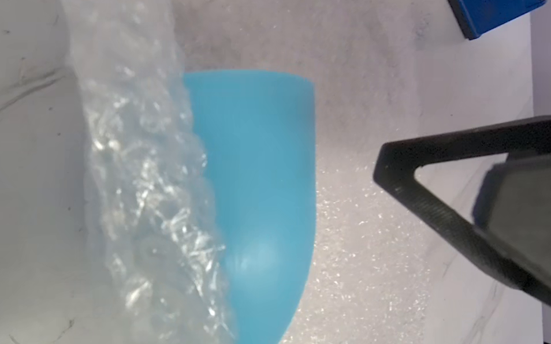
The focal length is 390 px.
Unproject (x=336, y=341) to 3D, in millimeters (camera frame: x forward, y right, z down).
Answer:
(272, 41, 112)

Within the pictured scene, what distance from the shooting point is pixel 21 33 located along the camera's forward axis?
146mm

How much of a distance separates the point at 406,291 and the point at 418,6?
0.775 feet

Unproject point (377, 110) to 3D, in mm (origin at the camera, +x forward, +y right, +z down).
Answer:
(329, 77, -43)

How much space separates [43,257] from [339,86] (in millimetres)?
223

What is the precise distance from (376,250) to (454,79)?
21.1 cm

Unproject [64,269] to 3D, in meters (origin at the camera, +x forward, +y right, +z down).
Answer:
(0.148, -0.088, 0.038)

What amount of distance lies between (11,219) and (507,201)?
15.8 cm

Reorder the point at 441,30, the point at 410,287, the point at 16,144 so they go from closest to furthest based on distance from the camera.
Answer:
the point at 16,144, the point at 410,287, the point at 441,30

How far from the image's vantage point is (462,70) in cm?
45.1

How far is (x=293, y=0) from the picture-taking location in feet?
0.87

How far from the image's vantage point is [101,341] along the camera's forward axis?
0.512 feet

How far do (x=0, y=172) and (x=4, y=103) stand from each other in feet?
0.08

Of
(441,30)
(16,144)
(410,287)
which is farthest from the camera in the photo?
(441,30)

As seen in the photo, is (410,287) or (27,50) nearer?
(27,50)

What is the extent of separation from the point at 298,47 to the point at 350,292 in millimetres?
164

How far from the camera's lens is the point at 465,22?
0.44 m

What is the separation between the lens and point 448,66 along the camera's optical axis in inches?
16.78

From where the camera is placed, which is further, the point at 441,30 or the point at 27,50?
the point at 441,30

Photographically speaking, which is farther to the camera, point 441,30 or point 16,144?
point 441,30

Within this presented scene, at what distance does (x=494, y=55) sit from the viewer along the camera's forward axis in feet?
1.70

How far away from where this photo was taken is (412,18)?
1.240 ft

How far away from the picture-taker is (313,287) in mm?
259
